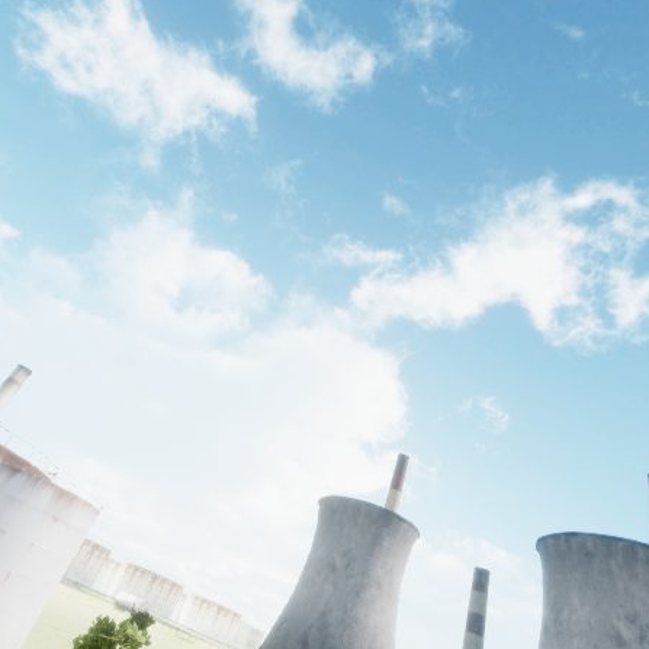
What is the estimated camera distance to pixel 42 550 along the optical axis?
45703mm

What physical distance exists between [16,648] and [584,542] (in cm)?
8143

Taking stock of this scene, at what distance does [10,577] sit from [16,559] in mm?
1533

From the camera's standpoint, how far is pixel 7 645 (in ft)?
140

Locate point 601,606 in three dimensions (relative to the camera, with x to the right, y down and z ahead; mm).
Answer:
(42689, 43950, 71815)

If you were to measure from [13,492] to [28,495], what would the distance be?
1.44 metres

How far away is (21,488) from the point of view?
46457 millimetres

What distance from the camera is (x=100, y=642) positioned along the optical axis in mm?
21268

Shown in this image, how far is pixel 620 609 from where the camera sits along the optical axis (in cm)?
7064

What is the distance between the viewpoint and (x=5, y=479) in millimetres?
46797

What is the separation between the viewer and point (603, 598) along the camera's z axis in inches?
2846

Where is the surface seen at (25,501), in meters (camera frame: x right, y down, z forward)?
(-30.73, 18.35, 45.97)

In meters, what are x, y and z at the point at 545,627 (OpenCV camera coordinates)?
(36.71, 51.18, 77.25)

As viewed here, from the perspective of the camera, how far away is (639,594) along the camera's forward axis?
234 ft

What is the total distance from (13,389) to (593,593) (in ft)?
285

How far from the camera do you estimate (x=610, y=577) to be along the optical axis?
73.6 metres
